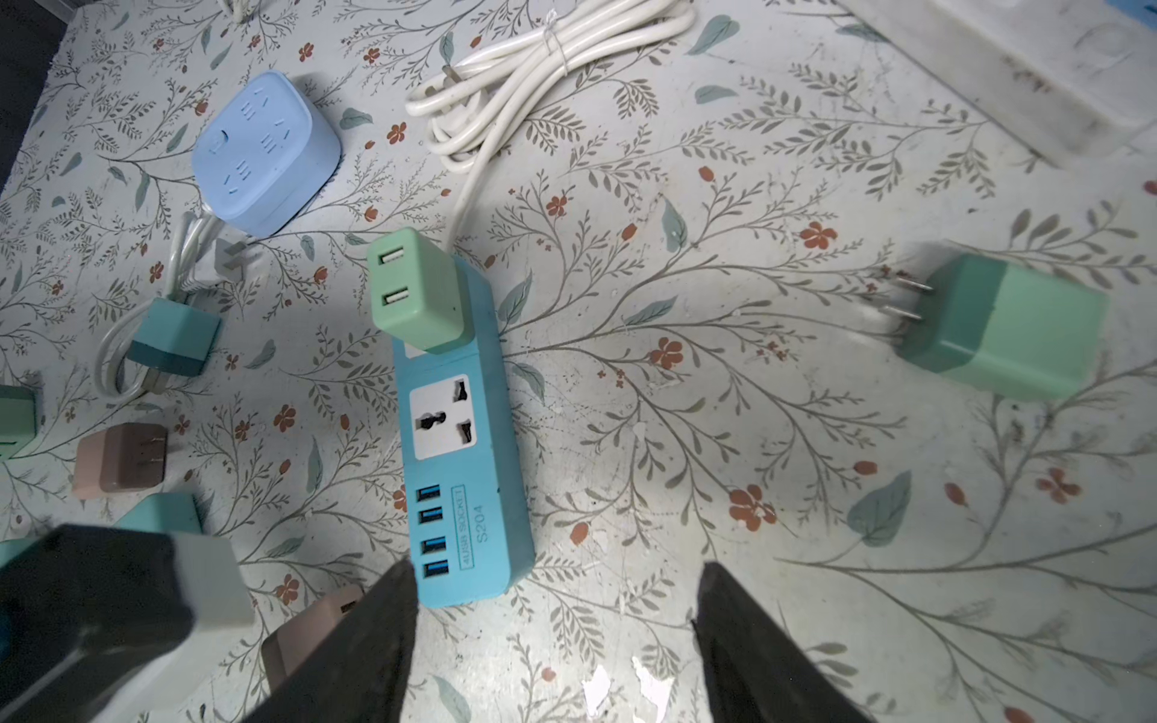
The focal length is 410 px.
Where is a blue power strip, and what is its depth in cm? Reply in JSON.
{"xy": [472, 546], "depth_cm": 18.2}
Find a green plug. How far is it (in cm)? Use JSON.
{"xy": [1006, 329], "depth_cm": 14.8}
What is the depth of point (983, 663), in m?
0.15
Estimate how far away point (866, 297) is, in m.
0.19
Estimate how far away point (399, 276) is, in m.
0.17
